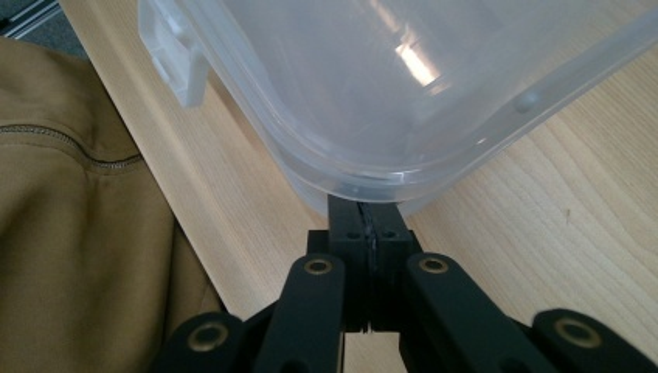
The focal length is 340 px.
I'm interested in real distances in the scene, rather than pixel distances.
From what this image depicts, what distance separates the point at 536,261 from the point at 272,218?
0.565 feet

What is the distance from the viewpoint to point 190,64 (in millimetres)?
174

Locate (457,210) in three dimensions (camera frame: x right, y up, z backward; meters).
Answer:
(0.084, -0.016, -0.220)

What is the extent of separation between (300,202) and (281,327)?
18.2 cm

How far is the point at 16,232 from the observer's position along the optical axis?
199mm

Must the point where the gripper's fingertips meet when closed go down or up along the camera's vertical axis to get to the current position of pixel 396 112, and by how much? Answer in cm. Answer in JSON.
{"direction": "up", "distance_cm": 5.8}

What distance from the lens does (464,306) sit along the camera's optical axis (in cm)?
5.8

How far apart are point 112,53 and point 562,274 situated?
372 mm

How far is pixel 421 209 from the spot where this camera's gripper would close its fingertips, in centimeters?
12.3

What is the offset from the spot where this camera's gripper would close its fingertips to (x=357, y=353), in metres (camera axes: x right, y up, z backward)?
(0.010, -0.098, -0.099)

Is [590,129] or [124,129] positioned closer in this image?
[590,129]

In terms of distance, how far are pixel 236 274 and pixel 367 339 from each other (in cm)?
9.6

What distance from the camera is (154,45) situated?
20.9cm

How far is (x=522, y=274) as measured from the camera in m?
0.209

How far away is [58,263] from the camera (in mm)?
206

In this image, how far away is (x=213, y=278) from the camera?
232mm

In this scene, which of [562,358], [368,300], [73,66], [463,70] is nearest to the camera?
[562,358]

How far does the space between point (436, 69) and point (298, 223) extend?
0.145 meters

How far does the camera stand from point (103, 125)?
28.6cm

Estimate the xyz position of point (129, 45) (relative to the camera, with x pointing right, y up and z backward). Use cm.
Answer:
(-16.6, 11.8, -28.0)

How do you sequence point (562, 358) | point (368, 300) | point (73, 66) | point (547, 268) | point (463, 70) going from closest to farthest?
point (562, 358) → point (368, 300) → point (547, 268) → point (463, 70) → point (73, 66)

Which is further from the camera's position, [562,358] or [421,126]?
[421,126]

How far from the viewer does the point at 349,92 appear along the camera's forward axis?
9.51 inches

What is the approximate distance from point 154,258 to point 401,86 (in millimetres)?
223

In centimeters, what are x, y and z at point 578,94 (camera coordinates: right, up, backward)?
(16.8, 6.2, -22.4)

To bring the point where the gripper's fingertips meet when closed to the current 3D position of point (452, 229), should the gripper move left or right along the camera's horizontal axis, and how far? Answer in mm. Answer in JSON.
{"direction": "right", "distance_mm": 72}

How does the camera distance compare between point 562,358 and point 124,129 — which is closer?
point 562,358
